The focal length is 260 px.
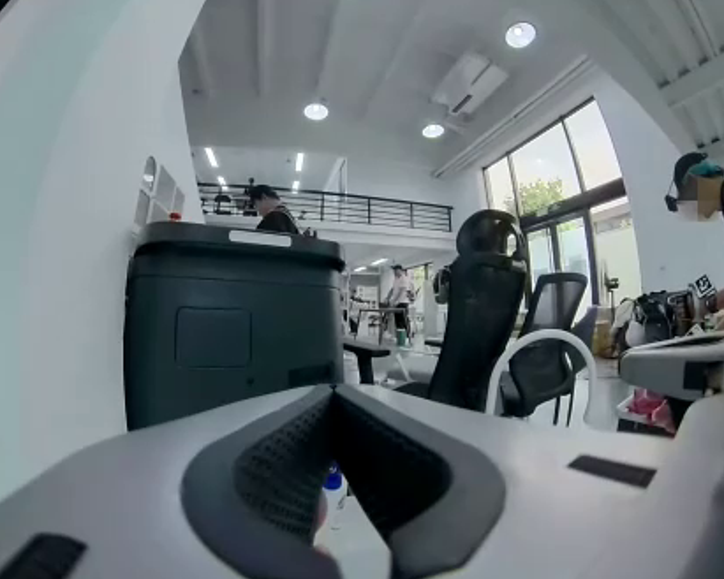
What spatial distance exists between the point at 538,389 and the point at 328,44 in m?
5.996

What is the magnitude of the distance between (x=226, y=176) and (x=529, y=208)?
23.490 feet

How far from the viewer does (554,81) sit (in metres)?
3.315

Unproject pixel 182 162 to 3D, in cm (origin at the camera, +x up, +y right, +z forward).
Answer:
(129.4, -185.9, 219.2)

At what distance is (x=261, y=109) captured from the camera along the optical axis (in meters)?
4.933

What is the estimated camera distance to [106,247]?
295mm

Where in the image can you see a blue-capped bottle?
(330,483)

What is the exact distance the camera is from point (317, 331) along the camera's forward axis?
64.0 centimetres

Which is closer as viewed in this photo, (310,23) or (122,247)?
(122,247)

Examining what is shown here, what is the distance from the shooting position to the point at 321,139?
566.1 cm

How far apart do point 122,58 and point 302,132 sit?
20.691 ft

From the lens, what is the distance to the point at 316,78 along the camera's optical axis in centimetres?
461.8

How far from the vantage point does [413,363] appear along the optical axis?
5.877 feet

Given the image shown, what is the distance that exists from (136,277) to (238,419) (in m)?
0.568

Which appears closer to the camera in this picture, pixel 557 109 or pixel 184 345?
pixel 184 345

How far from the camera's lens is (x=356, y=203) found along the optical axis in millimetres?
6464

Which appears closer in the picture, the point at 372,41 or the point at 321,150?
the point at 372,41

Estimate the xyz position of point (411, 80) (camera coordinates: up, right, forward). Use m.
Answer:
(4.370, 1.148, 4.588)
